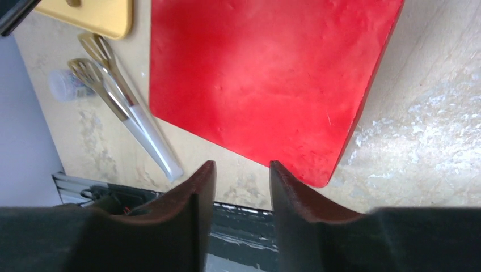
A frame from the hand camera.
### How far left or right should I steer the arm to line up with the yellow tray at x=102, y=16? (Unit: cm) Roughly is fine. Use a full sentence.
Laterally, the yellow tray at x=102, y=16 lies away from the gripper tips by 24 centimeters left.

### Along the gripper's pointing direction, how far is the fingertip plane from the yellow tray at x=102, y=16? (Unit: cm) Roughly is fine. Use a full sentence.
In the gripper's forward direction, the gap from the tips to the yellow tray at x=102, y=16 measures 34 centimeters.

